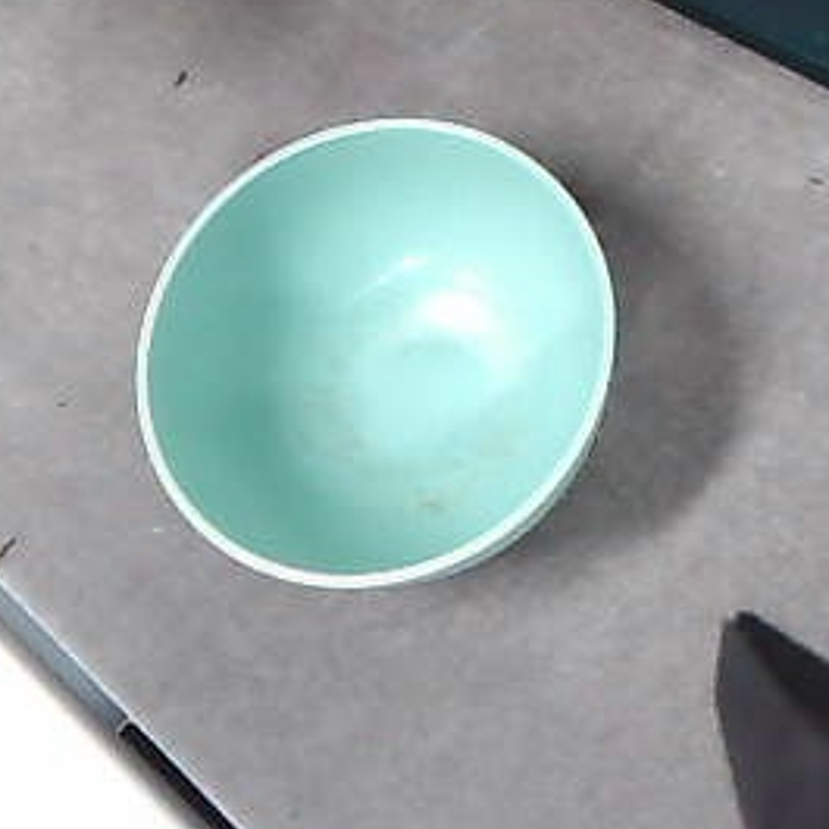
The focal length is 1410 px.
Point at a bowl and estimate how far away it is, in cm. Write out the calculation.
Position in the image: (376, 348)
Edge pixels: (376, 123), (376, 583)
Size in pixels = 583 - 123 = 460 px
Real size: about 11.8 cm
Distance from the camera = focal length * real size / size in pixels = 1410 * 11.8 / 460 = 36.2 cm
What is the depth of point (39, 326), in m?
0.436
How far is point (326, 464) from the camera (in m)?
0.379
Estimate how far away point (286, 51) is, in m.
0.443
